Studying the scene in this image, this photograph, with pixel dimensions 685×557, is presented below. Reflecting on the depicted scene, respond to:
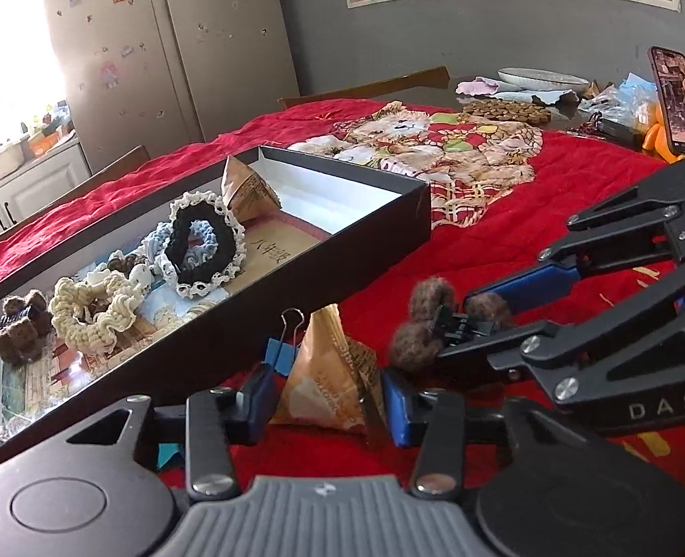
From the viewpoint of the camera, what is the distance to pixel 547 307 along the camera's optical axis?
18.3cm

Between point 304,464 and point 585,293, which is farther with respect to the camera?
point 585,293

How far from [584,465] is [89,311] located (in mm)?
272

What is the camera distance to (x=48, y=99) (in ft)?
4.230

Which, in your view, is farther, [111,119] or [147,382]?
[111,119]

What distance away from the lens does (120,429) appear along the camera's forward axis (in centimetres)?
7.8

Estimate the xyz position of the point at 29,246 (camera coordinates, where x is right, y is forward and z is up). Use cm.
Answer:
(-41.3, 37.8, 4.4)

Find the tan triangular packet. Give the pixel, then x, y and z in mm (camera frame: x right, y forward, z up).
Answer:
(330, 372), at (-4, 143, -36)

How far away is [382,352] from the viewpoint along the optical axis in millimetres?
180

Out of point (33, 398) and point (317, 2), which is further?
point (317, 2)

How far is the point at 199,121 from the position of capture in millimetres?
1287

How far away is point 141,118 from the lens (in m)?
1.146

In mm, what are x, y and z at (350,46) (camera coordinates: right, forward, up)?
(39, 1222, 855)

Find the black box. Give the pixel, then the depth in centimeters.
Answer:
(371, 243), 21.4 centimeters

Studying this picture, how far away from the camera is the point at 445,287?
165mm

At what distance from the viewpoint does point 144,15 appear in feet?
3.188

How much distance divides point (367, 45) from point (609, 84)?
2.852 feet

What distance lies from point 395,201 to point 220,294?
12.1cm

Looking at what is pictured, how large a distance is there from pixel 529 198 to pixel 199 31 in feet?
4.529
